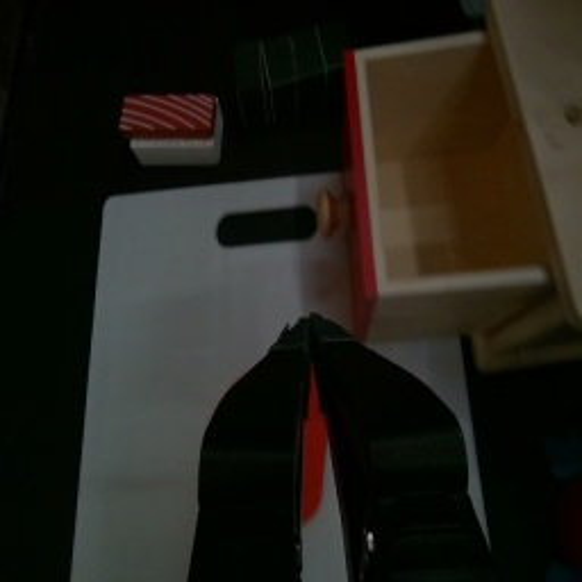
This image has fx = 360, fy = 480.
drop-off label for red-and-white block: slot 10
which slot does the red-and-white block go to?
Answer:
It goes to slot 10.
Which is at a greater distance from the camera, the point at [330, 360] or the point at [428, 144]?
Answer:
Seen from the camera, of the point at [330, 360] and the point at [428, 144] the further one is the point at [428, 144].
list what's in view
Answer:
open drawer, wooden cabinet, white board, red-and-white block, dark green block, red object, black gripper
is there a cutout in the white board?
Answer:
Yes, it has a rounded slot near one edge.
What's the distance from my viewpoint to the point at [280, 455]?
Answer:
The camera is separated from the point at [280, 455] by 7.1 centimetres.
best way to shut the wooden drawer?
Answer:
Push its front panel straight in toward the cabinet, keeping the gripper clear of the gap.
